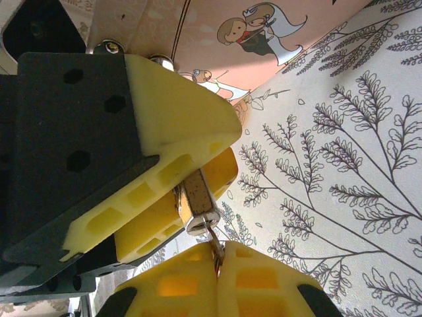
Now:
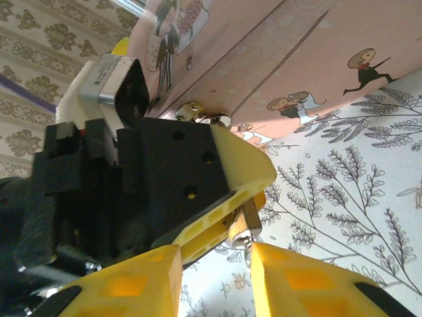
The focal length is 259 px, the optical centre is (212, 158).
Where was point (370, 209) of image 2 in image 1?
[401, 173]
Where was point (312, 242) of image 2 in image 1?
[309, 231]
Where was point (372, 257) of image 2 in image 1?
[408, 257]
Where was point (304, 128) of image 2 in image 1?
[295, 63]
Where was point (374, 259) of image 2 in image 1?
[412, 260]
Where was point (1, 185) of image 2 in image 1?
moved
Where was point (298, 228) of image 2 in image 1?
[290, 211]
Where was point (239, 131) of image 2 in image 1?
[200, 77]
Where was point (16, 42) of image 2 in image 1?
hidden
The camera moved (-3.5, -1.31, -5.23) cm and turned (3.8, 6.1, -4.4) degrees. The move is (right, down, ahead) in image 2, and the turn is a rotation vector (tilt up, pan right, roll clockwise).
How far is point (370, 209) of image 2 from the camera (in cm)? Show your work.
Match in image 1: (401, 173)
Lens distortion: small
Without the rotation = (401, 173) rotated by (-3.8, -6.1, 4.4) degrees = (361, 201)
Shift in x = 361 - 370 = -9 px, too small to triangulate
Estimated depth: about 13.3 cm
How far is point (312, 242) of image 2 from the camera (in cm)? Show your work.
Match in image 1: (309, 231)
Lens distortion: small
Without the rotation = (309, 231) rotated by (-3.8, -6.1, 4.4) degrees = (274, 253)
Shift in x = 274 - 312 = -38 px
Pixels from centre = 274 - 212 = 62 px
Depth = (focal length * move right - pixels from centre * move ahead) / shift = (259 * (-3.5) - 62 * (-5.23)) / (-38) = (-906.5 - (-324.26)) / (-38) = -582.24 / (-38) = 15.3 cm
